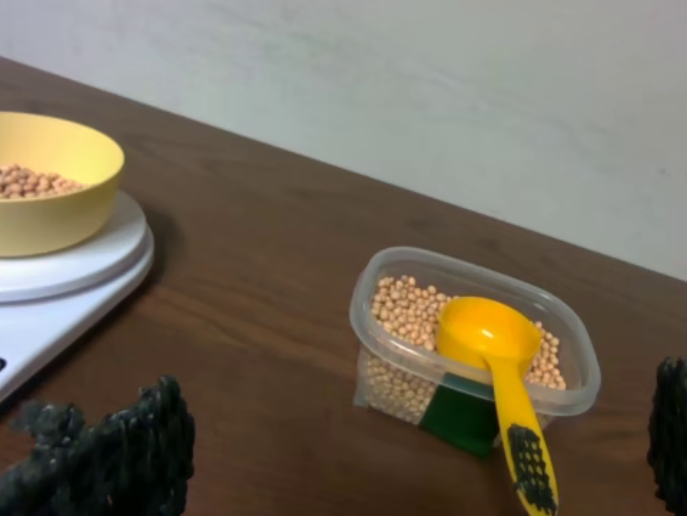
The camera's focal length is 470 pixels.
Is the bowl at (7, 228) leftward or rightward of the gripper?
left
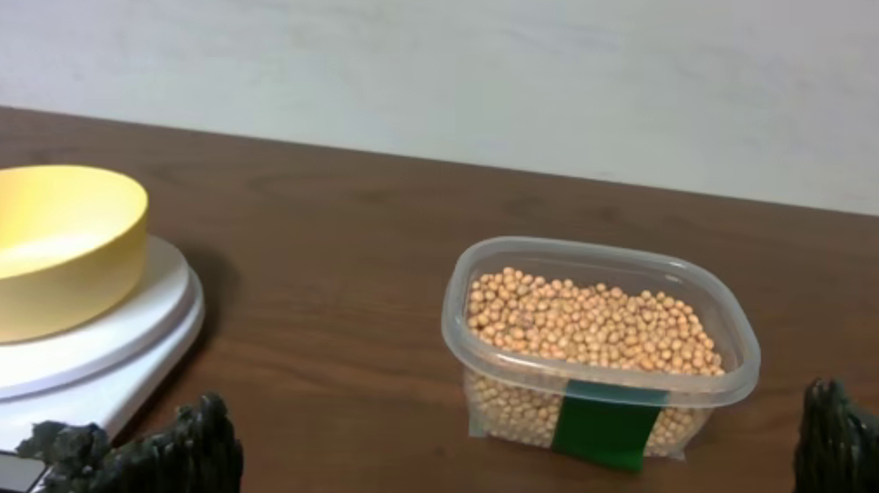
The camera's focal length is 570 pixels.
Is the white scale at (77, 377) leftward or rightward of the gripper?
left
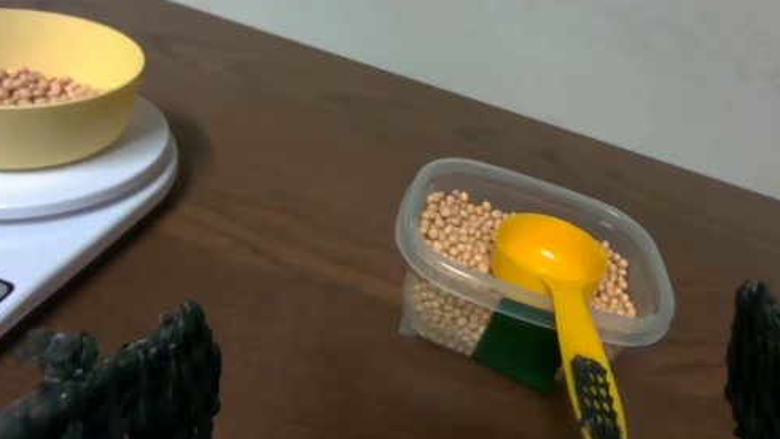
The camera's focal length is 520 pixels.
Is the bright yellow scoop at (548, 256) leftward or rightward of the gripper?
right
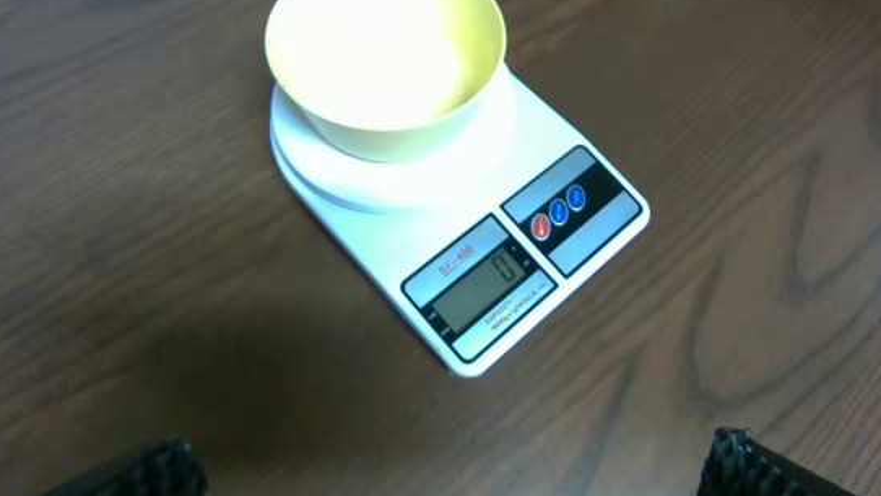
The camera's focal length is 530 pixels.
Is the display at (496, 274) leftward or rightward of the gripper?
right
